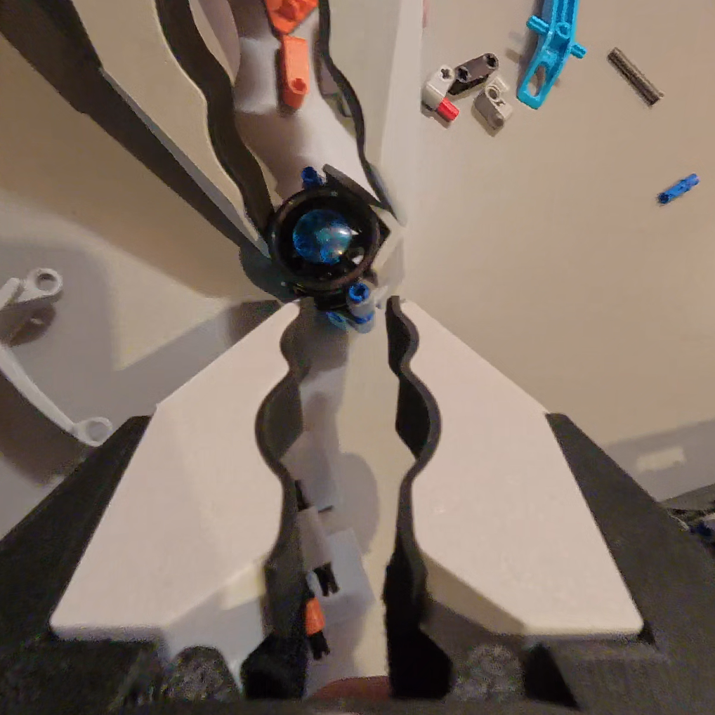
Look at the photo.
At what distance from the camera does the spot at pixel column 100, row 383 appear? Answer: Somewhere near 15.6 cm.
Which is further off, the spot at pixel column 470, row 461 or the spot at pixel column 1, row 342? Answer: It's the spot at pixel column 1, row 342.
How far from the camera would you say the spot at pixel column 269, row 440 is? Answer: Depth: 9.6 cm.
How far is the spot at pixel column 394, row 168 from me, looking through this camera? Answer: The spot at pixel column 394, row 168 sits about 14.4 cm away.
